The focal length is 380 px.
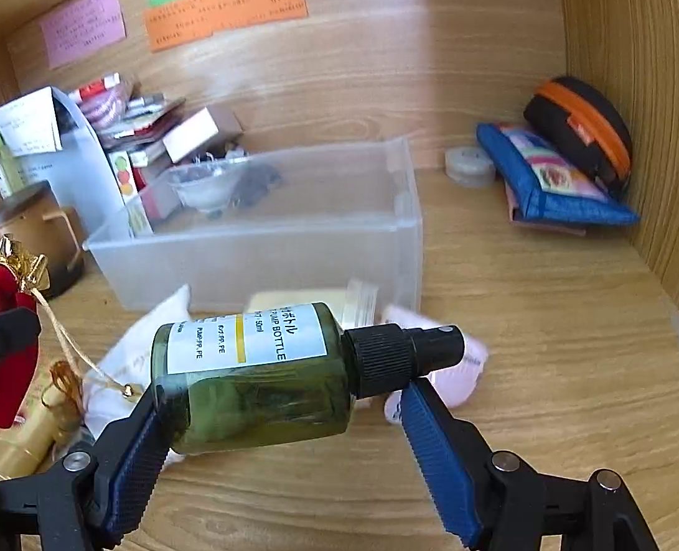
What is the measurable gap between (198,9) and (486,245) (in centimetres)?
42.4

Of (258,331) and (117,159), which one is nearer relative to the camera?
(258,331)

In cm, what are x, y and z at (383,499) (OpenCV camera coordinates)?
(2.4, 10.6, 16.1)

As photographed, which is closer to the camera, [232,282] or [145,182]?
[232,282]

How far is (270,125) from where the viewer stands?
459 millimetres

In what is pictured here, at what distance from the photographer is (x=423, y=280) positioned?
0.297m

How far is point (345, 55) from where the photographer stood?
0.404 m

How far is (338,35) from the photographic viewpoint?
38.9cm

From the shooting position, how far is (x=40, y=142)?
30.1 cm

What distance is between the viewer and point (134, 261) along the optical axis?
261 millimetres

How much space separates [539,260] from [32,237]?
0.479 metres

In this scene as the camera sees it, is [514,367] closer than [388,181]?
Yes

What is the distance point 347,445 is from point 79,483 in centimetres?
15.2

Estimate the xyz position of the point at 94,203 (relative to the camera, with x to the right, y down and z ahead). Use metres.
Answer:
(-0.293, -0.092, 0.392)

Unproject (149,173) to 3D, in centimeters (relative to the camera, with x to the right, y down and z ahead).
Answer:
(-22.2, -12.4, 40.5)

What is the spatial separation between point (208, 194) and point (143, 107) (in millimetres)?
150

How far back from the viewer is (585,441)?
0.545 ft

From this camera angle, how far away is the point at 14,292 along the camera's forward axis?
0.136 m

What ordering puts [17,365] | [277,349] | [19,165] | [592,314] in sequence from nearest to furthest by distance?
1. [277,349]
2. [17,365]
3. [592,314]
4. [19,165]

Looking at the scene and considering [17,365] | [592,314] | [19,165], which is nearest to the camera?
[17,365]

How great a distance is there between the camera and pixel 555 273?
28.5 centimetres

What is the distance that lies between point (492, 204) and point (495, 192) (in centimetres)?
3.5

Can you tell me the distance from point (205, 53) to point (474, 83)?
333 mm
